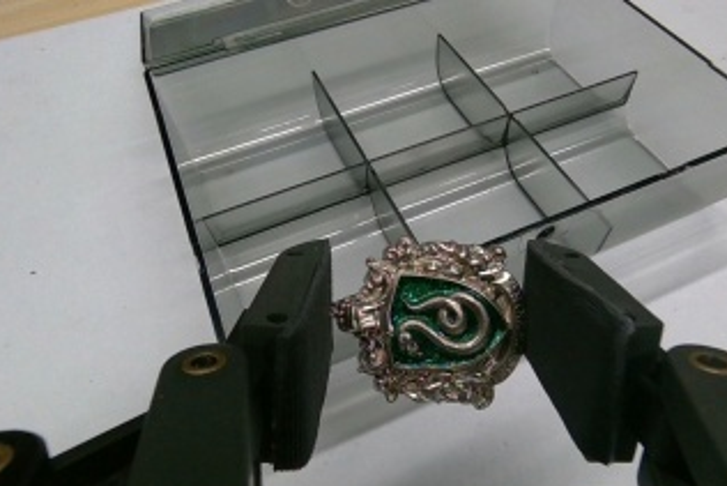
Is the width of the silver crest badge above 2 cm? yes
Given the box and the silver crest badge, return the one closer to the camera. silver crest badge
